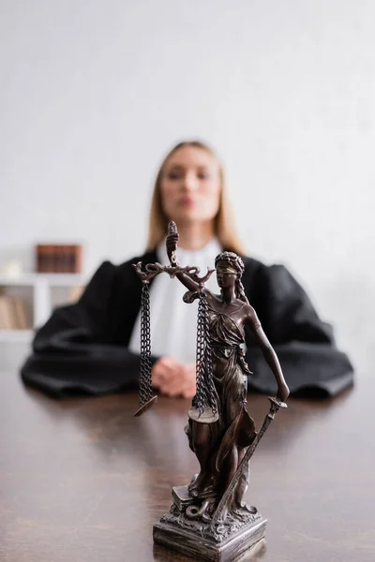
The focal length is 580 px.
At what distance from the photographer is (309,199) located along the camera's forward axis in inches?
140

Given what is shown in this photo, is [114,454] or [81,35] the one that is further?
[81,35]

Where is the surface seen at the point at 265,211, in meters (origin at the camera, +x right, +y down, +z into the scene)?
(0.48, -0.43, 3.57)

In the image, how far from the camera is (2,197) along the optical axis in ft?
12.2

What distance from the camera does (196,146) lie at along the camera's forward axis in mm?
1708

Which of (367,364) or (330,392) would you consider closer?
(330,392)

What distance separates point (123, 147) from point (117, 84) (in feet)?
1.31

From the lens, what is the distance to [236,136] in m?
3.59

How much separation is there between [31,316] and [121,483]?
9.49 ft

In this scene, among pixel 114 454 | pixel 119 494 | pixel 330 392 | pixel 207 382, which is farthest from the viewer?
pixel 330 392

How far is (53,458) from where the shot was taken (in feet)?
2.91

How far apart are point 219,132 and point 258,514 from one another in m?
3.21

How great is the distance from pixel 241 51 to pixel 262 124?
0.46 metres

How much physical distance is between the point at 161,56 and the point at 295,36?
831mm

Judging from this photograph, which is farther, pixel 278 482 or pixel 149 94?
pixel 149 94

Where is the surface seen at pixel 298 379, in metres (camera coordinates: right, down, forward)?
(0.26, 0.23, 1.33)

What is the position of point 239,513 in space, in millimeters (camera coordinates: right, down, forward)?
(55, 246, 612)

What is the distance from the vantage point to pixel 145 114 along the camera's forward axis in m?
3.63

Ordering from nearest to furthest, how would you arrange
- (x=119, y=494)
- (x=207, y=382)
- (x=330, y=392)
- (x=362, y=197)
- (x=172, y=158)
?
(x=207, y=382)
(x=119, y=494)
(x=330, y=392)
(x=172, y=158)
(x=362, y=197)

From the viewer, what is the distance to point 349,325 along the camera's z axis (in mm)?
3586

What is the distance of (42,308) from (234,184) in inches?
54.9

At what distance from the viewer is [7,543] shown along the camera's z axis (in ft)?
1.97

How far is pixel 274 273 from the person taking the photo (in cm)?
159
